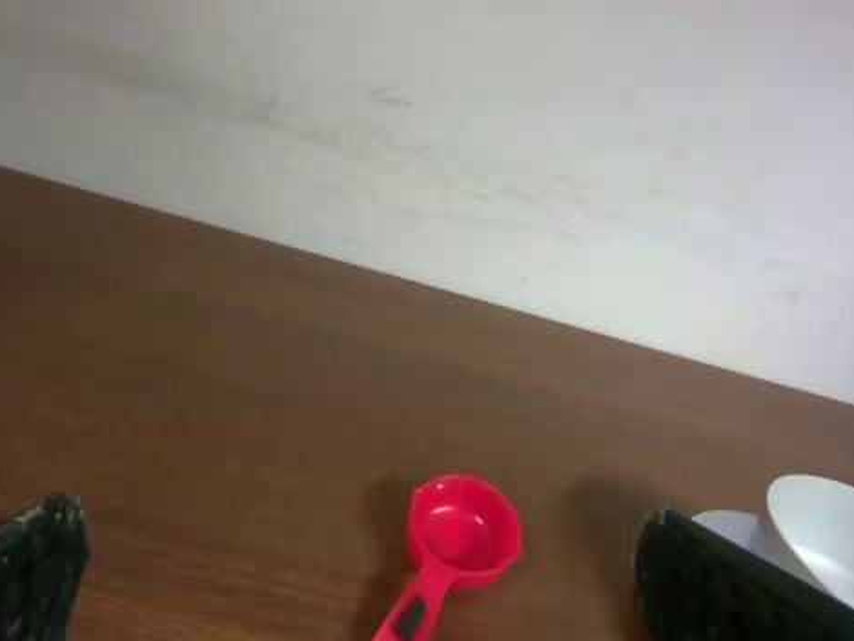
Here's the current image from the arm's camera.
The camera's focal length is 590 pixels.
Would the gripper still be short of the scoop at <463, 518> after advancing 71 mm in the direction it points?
yes
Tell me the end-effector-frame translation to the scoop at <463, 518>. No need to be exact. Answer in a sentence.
You'd move 50 mm to the right, 165 mm down and 176 mm forward.
